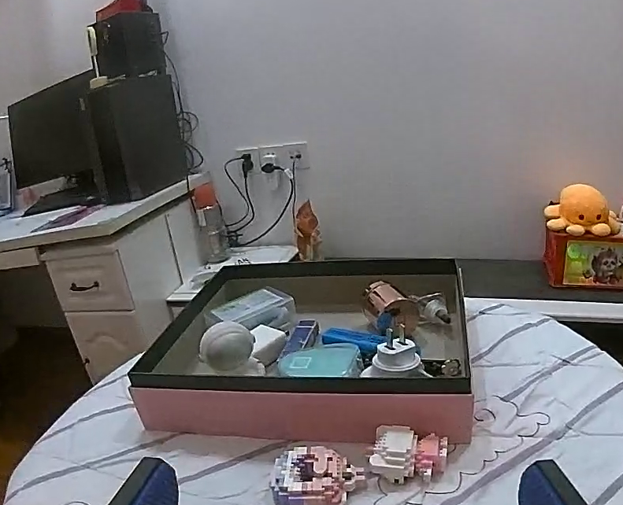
more remote of the box seen at [302, 414] and the spot at pixel [389, 484]: box seen at [302, 414]
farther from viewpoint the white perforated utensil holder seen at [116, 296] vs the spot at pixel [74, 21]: not found
white plug pixel: [394, 357]
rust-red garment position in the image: not found
closest to lens, the spot at pixel [416, 267] or the spot at pixel [250, 157]: spot at pixel [416, 267]
camera range to the spot at pixel [86, 75] (centimetres): 147.4
the teal case distance from lens (centimetres): 40.0
